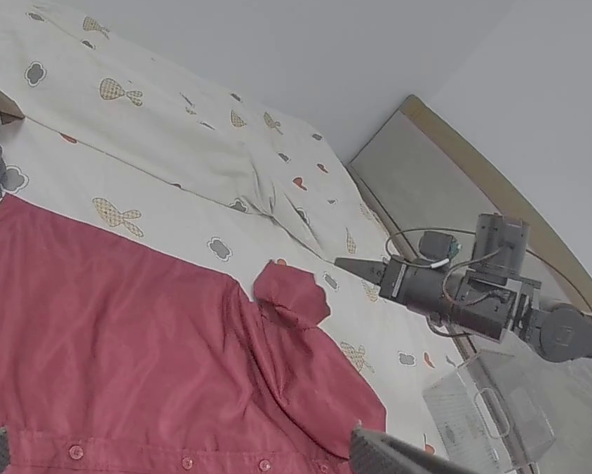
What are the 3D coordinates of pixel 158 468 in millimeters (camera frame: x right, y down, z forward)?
(-106, 201, 263)

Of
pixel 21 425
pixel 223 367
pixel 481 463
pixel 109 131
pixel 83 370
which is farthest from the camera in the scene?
pixel 481 463

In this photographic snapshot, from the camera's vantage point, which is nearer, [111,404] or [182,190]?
[111,404]

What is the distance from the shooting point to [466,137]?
1429 mm

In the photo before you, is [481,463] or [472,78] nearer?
[481,463]

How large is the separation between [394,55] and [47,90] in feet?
3.963

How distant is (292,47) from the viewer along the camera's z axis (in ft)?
3.655

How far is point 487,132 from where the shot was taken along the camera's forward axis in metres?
1.380

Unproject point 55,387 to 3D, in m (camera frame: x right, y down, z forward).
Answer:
(-0.192, 0.128, 0.242)

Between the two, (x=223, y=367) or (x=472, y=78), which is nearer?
(x=223, y=367)

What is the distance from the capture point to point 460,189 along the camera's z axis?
1244 mm

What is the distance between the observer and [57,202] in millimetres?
385

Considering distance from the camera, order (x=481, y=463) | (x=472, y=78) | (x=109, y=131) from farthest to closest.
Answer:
(x=472, y=78) → (x=481, y=463) → (x=109, y=131)

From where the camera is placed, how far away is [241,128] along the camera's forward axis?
88.7 centimetres

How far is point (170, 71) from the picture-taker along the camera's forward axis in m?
0.854

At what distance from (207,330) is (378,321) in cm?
48.8

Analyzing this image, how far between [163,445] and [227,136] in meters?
0.544

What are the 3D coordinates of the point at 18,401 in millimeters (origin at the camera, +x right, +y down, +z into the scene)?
(-207, 131, 209)

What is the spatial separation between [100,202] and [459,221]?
111.1 centimetres

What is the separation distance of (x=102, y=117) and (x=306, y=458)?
1.931ft

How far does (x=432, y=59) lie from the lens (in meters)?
1.409

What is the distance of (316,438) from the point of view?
41.0cm

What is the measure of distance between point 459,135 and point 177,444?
1.423 m
